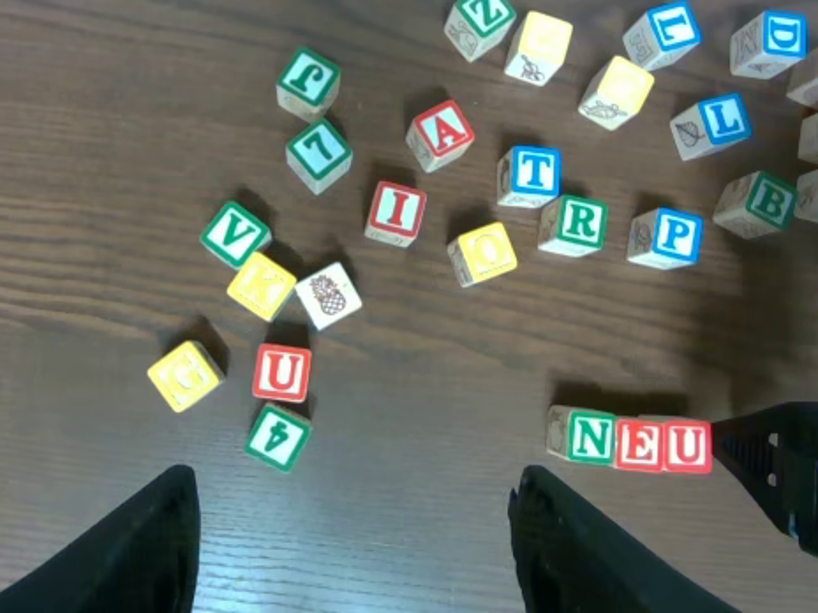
Suppose the picture is shown in a mirror. Does the K-sided block near column 667, row 231 then appear on the right?
(a) no (b) yes

a

Should a planner that only sees the left half of the picture be able to grasp the yellow-faced cube near column 263, row 284?
(a) no (b) yes

b

If only the K-sided block near column 667, row 231 can be moved, which way, left or right, should it go in the camera image to line up with the gripper?
(a) left (b) right

a

